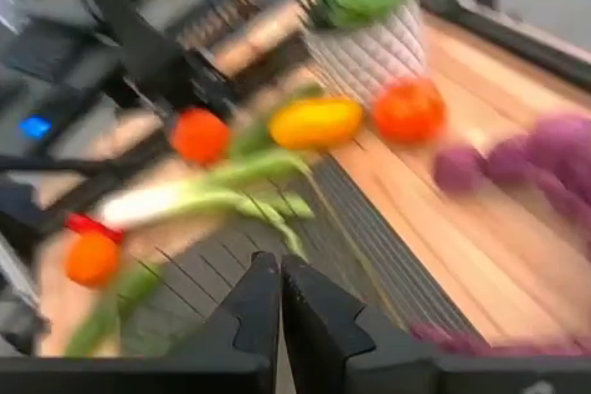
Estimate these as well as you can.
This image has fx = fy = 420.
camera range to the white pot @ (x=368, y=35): 444 mm
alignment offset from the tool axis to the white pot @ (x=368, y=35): Right by 125 mm / up by 63 mm
